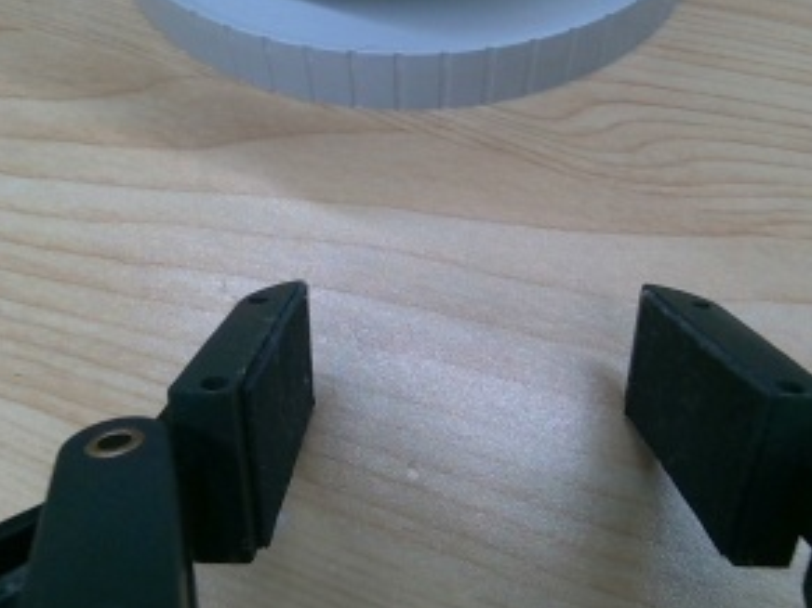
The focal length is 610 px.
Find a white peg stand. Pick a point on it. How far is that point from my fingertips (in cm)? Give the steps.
Where the fingertips would meet: pixel (471, 344), depth ≈ 11.2 cm
White peg stand: pixel (456, 40), depth ≈ 13.3 cm
Forward = object depth - fingertip depth = 13.3 - 11.2 = 2.1 cm
Right of the fingertips ≈ -0.2 cm
Down from the fingertips ≈ -6.5 cm
Straight-line distance = sqrt(forward^2 + right^2 + down^2) = sqrt(2.1^2 + (-0.2)^2 + (-6.5)^2) = 6.8 cm
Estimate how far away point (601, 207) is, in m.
0.128
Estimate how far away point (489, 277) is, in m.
0.119
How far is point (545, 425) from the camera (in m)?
0.105
